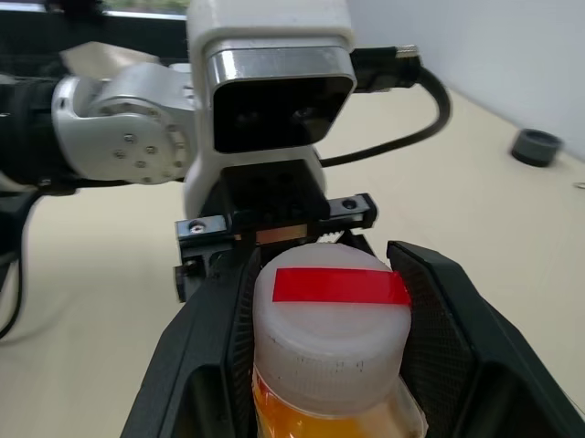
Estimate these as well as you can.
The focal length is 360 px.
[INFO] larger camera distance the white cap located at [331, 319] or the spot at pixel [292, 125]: spot at pixel [292, 125]
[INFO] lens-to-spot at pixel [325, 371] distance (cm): 7.3
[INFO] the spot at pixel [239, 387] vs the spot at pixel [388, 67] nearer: spot at pixel [239, 387]
